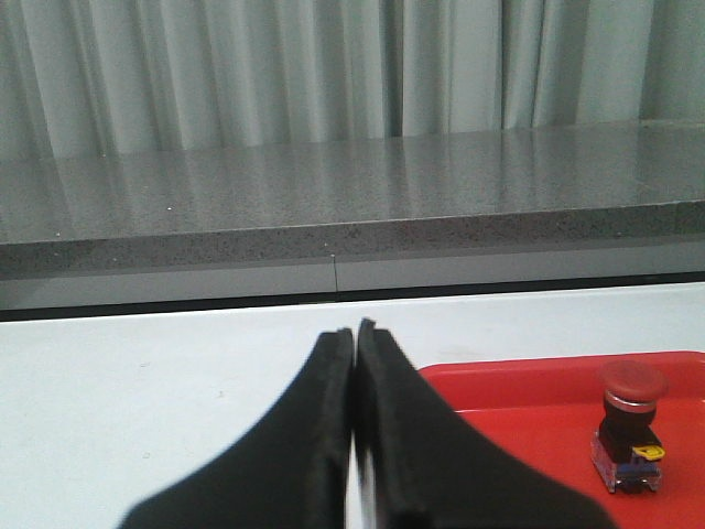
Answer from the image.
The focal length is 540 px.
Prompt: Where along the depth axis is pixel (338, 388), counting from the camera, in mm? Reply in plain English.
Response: Looks like 95 mm.

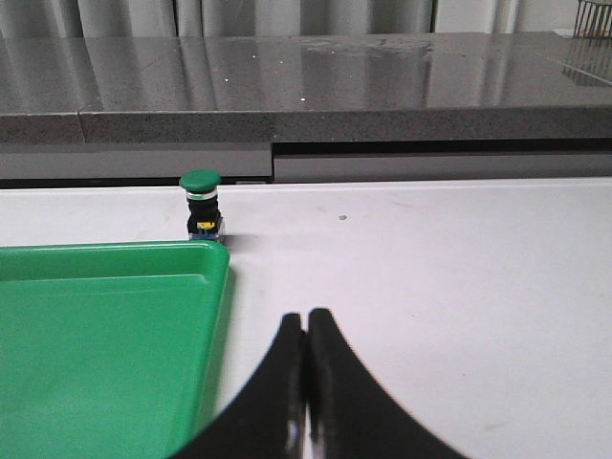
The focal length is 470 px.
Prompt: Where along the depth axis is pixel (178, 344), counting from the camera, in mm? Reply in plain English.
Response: Looks like 353 mm.

